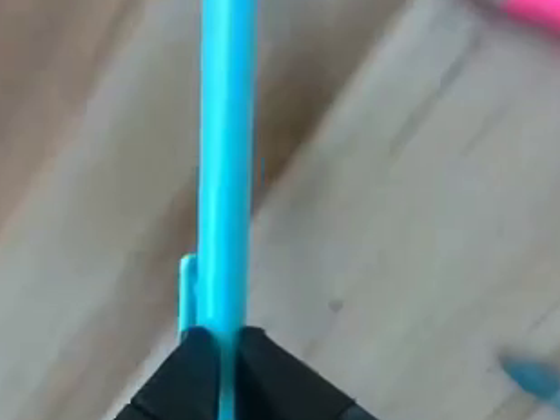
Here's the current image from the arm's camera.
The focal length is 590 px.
Q1. Who is nearer to the camera, the spot at pixel [453, 386] or the spot at pixel [122, 66]? Return JSON.
A1. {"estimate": "spot at pixel [122, 66]"}

Q2. Depth reading at the spot at pixel [98, 172]? Use metres. Return JSON.
A2. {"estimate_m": 0.118}

Q3. Length of the straight line joining the spot at pixel [453, 386] and the spot at pixel [173, 120]? Use metres. Return JSON.
A3. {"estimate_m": 0.099}

Q4. Guess how far the spot at pixel [522, 256] is from the lens. Use metres. Return JSON.
A4. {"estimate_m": 0.149}

Q5. the depth at the spot at pixel [321, 286]? Use metres. Return JSON.
A5. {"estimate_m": 0.139}

Q6. Camera distance of the spot at pixel [345, 314]? Use metres. Return JSON.
A6. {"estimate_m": 0.142}

Q7. Please tell me the depth of the spot at pixel [173, 120] as seen from the camera. Use metres. Return JSON.
A7. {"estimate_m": 0.119}

Q8. How far is the spot at pixel [345, 314] away from the spot at pixel [122, 66]? Use metres. Return JSON.
A8. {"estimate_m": 0.076}

